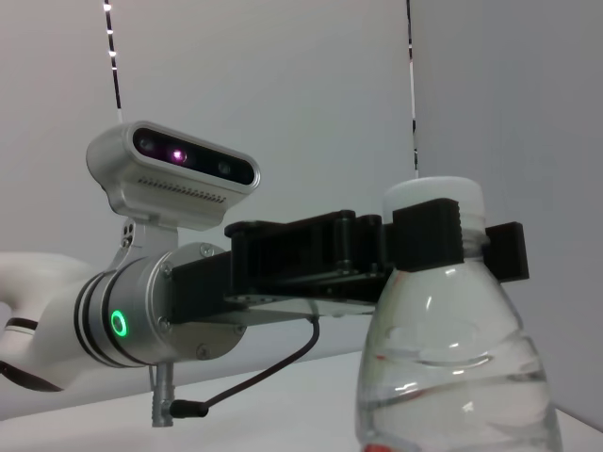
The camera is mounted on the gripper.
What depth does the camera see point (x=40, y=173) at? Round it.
That's 27 inches.
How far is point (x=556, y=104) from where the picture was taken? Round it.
22 inches from the camera.
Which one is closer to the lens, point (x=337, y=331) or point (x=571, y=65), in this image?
Point (x=571, y=65) is closer.
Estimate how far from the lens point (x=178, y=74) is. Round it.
Its depth is about 29 inches.
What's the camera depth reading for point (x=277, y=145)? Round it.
Around 30 inches.
